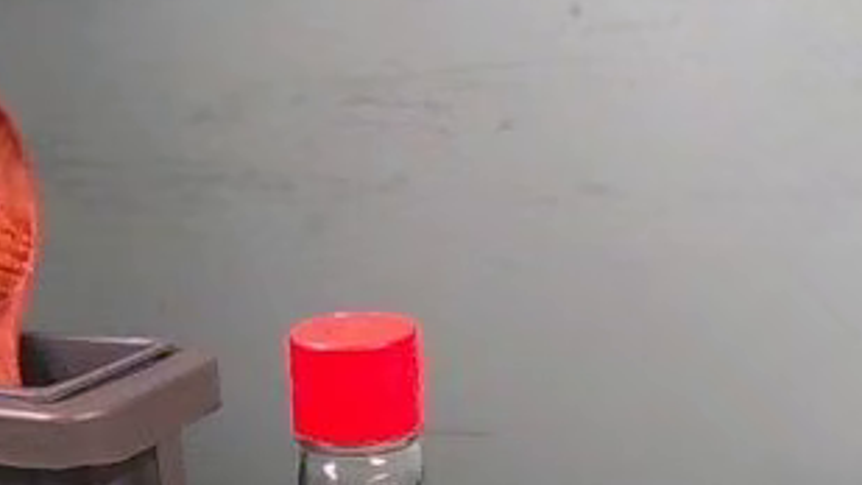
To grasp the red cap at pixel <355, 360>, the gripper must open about 2.7 cm.
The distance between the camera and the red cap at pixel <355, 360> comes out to 22.8 cm.
